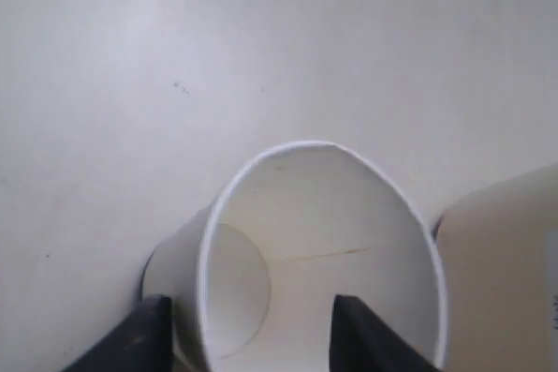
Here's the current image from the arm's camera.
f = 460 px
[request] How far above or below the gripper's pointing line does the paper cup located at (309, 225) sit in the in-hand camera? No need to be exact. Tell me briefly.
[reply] 10 millimetres up in the tool frame.
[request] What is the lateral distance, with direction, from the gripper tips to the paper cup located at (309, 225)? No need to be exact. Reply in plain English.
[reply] Roughly 19 millimetres to the right for the paper cup located at (309, 225).
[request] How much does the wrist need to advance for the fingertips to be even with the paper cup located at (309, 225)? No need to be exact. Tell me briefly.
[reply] 46 millimetres.
